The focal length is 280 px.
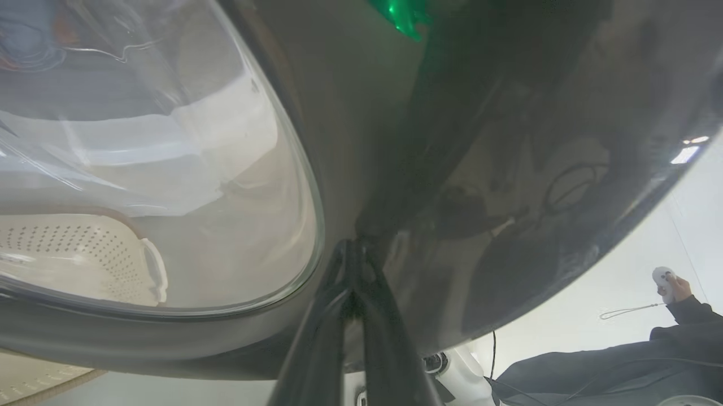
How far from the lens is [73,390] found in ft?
1.220

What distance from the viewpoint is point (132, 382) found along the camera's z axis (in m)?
0.434
